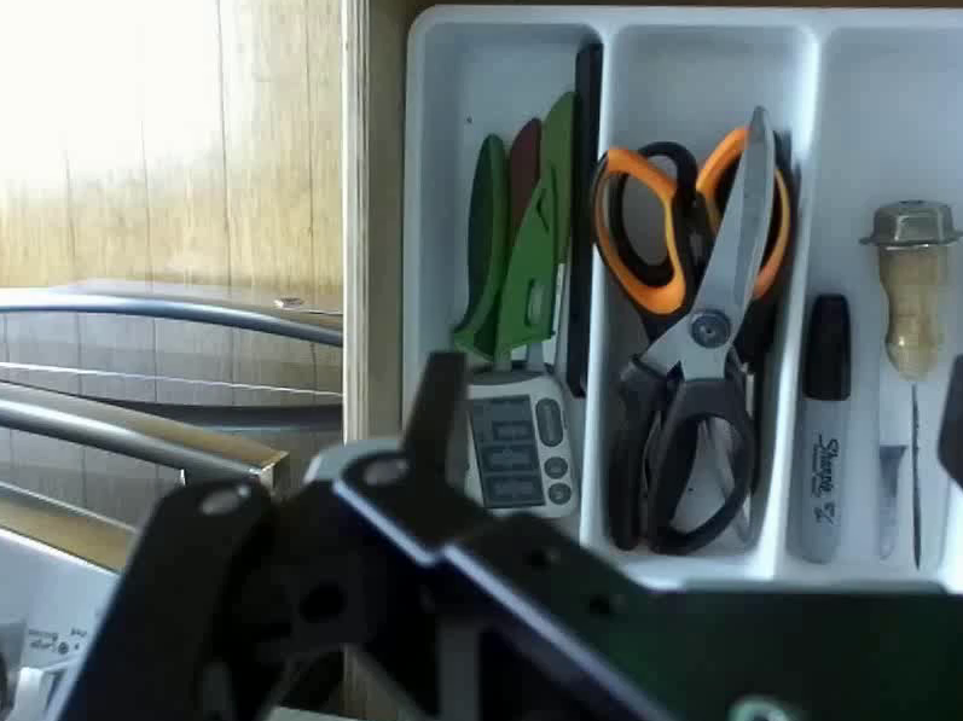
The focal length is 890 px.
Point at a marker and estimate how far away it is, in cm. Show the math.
Location: (824, 371)
Edge pixels: (814, 562), (830, 295)
Span in pixels = sqrt((830 - 814)^2 + (562 - 295)^2) = 267 px
True span ≈ 13.8 cm
Distance = focal length * true span / span in pixels = 890 * 13.8 / 267 = 46.0 cm
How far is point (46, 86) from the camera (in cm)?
138.4
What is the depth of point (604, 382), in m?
0.441
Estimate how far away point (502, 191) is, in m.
0.461
